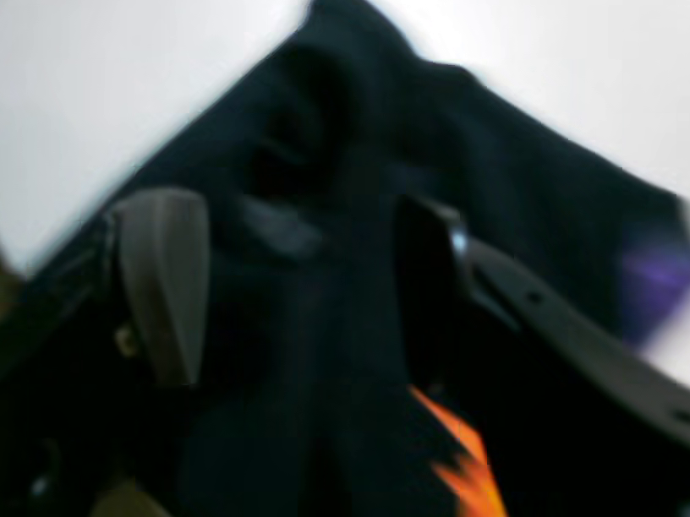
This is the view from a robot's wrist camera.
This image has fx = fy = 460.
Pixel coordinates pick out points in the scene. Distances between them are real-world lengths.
**Question:** Measure how far the point at (33, 156) and the point at (364, 119) are from each other.
**Answer:** Estimated: 15.7cm.

**Question:** how far behind the point at (99, 62), depth-wise, is the point at (627, 9)?
**Answer:** Something like 4.1cm.

**Question:** Is it the case that the point at (503, 197) lies farther from the camera than the point at (338, 307)? Reply YES or NO.
**Answer:** YES

**Question:** Work out how far the point at (23, 239) is from the camera's viewpoint.
**Answer:** Approximately 19.7cm.

**Question:** The point at (33, 156) is how far from the camera?
**Answer:** Depth: 20.2cm.

**Question:** depth of the point at (364, 119)
**Answer:** Approximately 22.4cm.

